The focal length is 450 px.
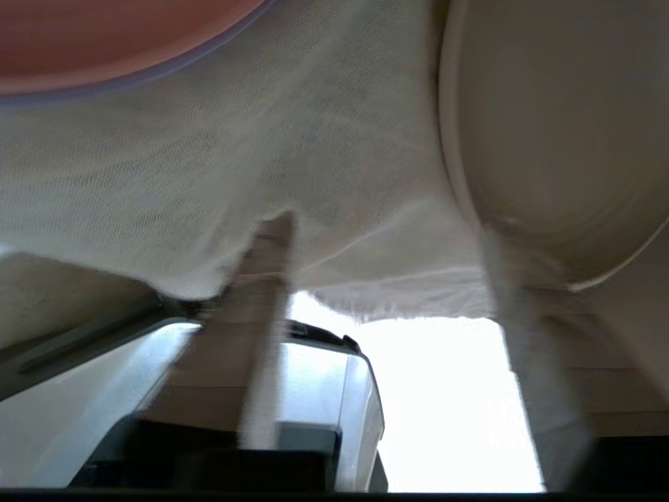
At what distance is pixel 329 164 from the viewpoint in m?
0.157

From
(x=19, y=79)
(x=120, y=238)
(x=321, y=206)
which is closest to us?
(x=19, y=79)

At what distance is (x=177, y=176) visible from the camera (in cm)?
13.0

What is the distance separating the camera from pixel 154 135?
0.121 metres

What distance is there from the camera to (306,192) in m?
0.161

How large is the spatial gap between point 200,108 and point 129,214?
0.117 ft

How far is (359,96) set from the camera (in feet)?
0.489

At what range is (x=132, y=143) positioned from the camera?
0.390 ft

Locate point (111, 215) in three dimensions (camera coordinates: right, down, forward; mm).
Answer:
(-61, -10, 127)

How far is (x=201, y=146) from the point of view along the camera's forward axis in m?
0.130

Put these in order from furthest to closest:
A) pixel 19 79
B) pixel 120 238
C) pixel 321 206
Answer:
1. pixel 321 206
2. pixel 120 238
3. pixel 19 79

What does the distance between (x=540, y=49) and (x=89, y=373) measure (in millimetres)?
391

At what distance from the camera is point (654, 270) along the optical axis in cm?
28.0

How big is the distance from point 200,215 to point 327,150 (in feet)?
0.153

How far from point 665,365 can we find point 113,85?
0.315 meters

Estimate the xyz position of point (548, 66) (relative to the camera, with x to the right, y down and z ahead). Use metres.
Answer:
(0.091, -0.079, 0.190)

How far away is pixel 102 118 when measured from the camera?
0.113 m

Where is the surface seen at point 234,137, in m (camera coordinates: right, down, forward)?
(-0.029, -0.033, 0.133)

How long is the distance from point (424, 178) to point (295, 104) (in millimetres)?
63

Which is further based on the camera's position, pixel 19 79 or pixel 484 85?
pixel 484 85

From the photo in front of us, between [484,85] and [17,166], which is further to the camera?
[484,85]

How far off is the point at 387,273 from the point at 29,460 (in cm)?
35.1

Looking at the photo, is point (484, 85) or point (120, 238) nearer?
point (120, 238)
